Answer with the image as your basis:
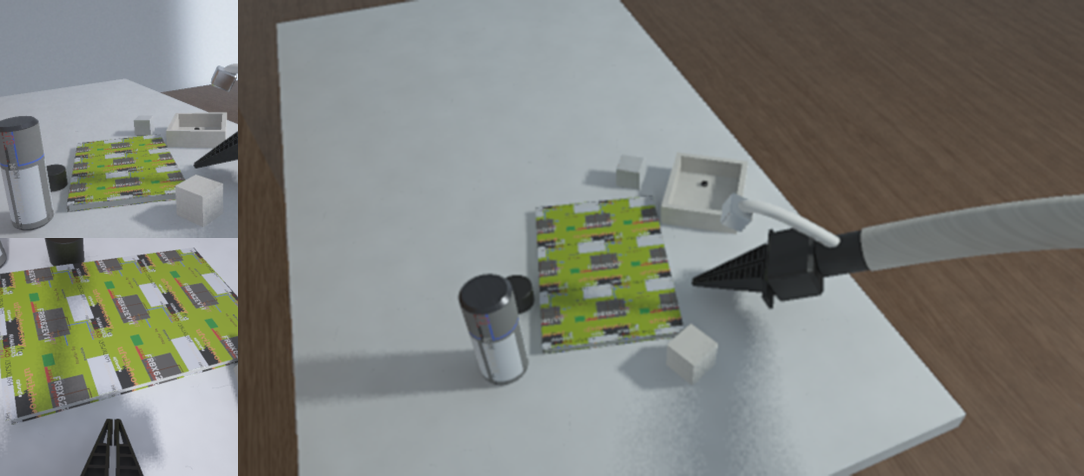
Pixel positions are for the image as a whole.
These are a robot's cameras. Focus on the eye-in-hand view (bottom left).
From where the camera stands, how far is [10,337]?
6.24 inches

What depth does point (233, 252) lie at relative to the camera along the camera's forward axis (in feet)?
0.983

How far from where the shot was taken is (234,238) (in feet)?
1.062

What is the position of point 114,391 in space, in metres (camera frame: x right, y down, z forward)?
(-0.004, 0.028, 0.137)

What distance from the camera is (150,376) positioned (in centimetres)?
14.8

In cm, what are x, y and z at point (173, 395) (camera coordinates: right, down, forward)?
(4.5, 3.4, 15.1)

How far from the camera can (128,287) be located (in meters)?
0.214

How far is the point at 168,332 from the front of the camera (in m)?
0.179

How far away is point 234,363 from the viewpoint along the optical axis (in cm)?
17.8

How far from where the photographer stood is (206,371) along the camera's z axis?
0.557 ft

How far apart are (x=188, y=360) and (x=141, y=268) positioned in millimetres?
130
